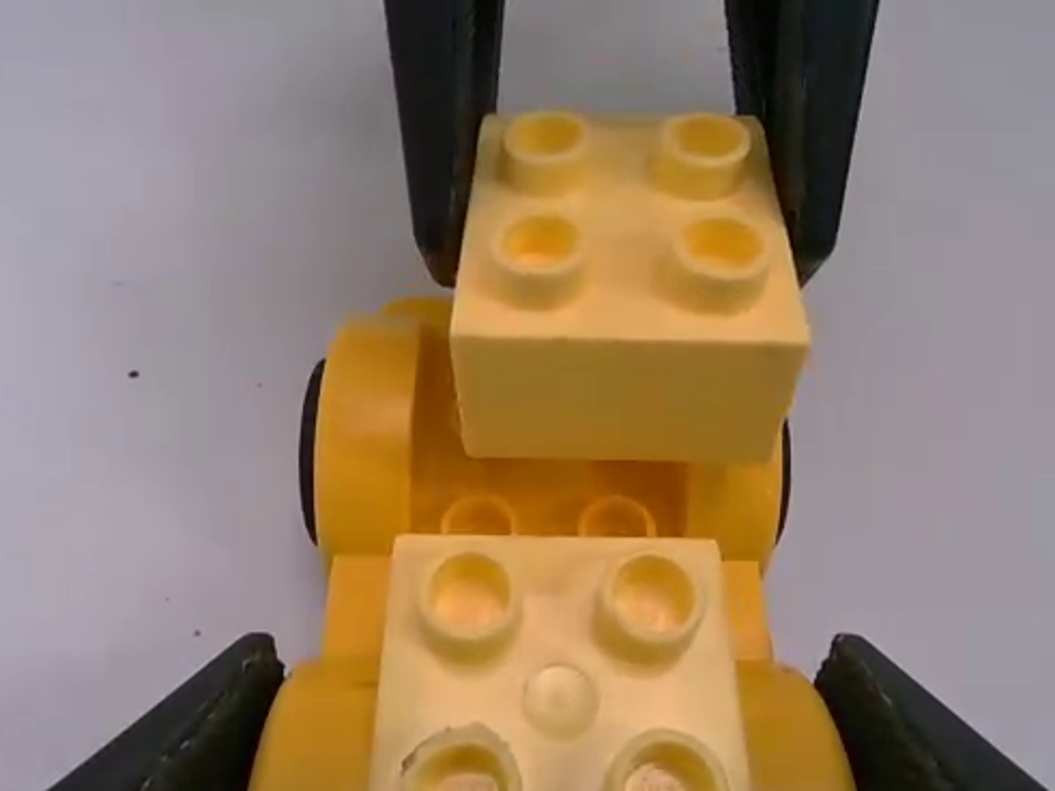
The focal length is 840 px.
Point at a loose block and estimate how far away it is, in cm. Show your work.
Position in the image: (628, 301)
Edge pixels: (456, 286), (800, 291)
Size in the image = √((800 - 456)² + (291 - 286)²) = 344 px
Real size ≈ 3.3 cm
Depth = focal length · real size / size in the image = 840 · 3.3 / 344 = 8.1 cm
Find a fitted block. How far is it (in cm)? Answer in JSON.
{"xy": [564, 708], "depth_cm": 7.2}
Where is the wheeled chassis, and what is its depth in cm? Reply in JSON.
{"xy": [540, 491], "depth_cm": 10.6}
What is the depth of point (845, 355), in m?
0.145
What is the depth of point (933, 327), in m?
0.150
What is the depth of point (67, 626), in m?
0.112
